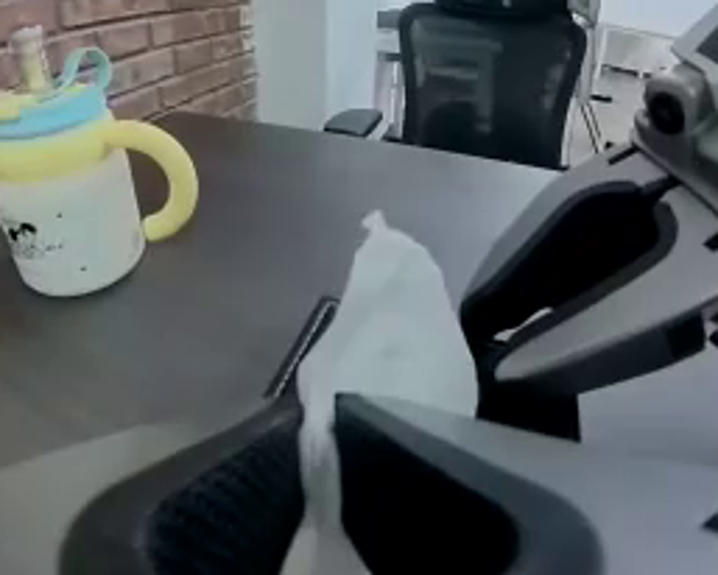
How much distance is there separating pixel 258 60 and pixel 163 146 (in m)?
0.793

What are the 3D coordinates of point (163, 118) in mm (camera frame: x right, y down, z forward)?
(-354, -298, 667)

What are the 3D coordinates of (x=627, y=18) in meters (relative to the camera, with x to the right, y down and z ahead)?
(3.283, -2.997, 3.931)

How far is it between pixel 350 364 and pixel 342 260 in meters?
0.283

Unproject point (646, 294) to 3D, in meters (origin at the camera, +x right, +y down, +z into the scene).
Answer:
(0.097, 0.006, 0.132)

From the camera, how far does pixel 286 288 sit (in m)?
0.357

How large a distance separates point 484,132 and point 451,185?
0.709 metres

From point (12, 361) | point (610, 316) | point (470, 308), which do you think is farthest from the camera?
point (12, 361)

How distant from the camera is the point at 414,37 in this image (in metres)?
1.065

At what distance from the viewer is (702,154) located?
133 mm

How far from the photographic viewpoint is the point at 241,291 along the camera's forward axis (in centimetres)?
35.0

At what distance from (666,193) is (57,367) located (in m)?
0.372

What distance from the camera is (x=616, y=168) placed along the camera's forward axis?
172 millimetres

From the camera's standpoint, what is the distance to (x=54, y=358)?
270 mm

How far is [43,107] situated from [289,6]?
0.807 m

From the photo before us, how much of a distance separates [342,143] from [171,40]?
0.400 m

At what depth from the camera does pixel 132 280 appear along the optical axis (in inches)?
13.55

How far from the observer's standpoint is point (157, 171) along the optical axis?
0.501 metres

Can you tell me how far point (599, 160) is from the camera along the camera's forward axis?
0.183 meters

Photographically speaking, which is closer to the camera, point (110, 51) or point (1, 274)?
point (1, 274)

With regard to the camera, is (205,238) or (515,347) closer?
(515,347)

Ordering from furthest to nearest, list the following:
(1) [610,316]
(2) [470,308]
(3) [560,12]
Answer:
1. (3) [560,12]
2. (2) [470,308]
3. (1) [610,316]

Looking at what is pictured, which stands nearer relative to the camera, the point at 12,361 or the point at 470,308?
the point at 470,308
